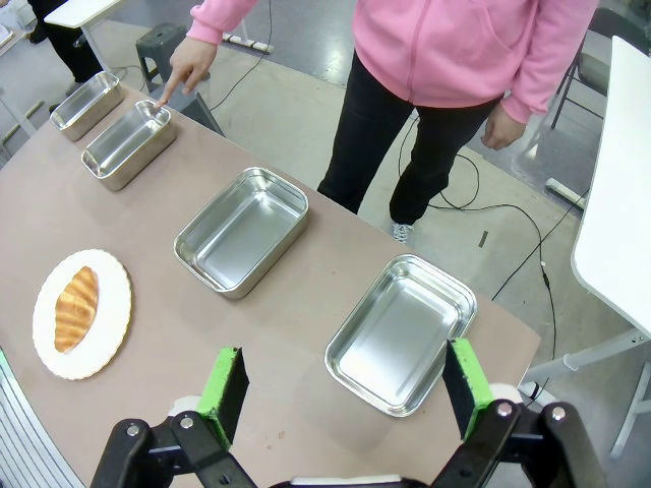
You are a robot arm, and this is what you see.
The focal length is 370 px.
camera to the surface at (x=326, y=104) distance pls
A: 1.98 m B: 1.03 m
Answer: A
Give me the depth of the surface at (x=527, y=250).
A: 1.49 m B: 6.03 m C: 3.00 m
Answer: A
Compared with the surface at (x=187, y=436), is the surface at (x=615, y=315) closer to the camera?
A: Yes B: No
Answer: B
The surface at (x=62, y=337) vs the surface at (x=461, y=118), which is nearer the lens?
A: the surface at (x=62, y=337) B: the surface at (x=461, y=118)
Answer: A
Say the depth of the surface at (x=489, y=221).
A: 3.23 m B: 1.57 m C: 0.76 m
Answer: B
